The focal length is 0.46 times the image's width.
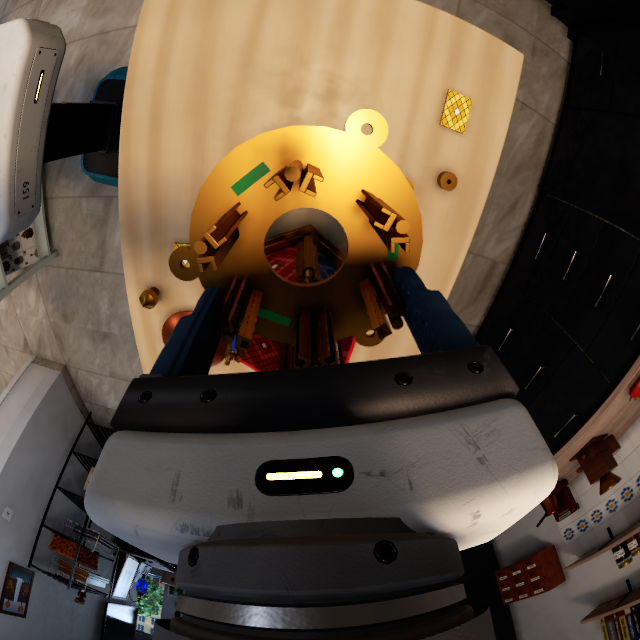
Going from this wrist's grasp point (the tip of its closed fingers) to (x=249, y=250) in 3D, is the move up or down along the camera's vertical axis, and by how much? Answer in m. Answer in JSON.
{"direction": "up", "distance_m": 0.027}

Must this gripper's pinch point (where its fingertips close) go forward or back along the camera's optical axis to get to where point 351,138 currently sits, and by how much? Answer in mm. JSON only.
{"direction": "back", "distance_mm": 23}

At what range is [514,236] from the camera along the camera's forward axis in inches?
48.21

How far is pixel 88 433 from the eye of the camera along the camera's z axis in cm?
187.0

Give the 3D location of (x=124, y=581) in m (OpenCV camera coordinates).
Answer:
(-2.218, 2.967, 1.869)

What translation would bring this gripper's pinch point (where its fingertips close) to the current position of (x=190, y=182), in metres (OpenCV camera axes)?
(-0.154, -0.154, 0.152)

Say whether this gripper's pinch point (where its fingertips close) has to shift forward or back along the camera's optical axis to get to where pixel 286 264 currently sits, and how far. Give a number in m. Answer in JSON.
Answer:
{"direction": "forward", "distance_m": 0.148}

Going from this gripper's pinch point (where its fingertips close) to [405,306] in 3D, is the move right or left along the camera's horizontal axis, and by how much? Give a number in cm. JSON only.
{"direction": "right", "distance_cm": 4.8}

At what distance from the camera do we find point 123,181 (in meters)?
0.301

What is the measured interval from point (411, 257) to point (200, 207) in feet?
0.442

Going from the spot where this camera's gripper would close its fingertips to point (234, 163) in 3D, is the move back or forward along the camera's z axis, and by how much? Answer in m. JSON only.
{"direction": "back", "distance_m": 0.018}

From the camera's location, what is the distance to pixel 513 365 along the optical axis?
114.8 centimetres

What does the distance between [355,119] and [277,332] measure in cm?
14.8

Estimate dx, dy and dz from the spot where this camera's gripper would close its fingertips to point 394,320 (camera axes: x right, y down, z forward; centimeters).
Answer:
(4.4, 1.6, -1.7)

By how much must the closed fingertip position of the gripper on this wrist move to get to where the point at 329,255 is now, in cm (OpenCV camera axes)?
(1.8, -6.5, 20.1)

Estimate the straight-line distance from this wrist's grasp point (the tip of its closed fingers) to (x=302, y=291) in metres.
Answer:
0.030

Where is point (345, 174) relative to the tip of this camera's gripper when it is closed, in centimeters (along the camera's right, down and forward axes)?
(2.1, -6.5, -1.2)

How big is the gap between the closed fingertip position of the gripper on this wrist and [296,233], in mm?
210

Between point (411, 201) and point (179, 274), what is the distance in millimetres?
155

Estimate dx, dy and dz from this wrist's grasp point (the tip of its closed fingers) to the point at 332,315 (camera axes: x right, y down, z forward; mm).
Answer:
(15, 13, 41)
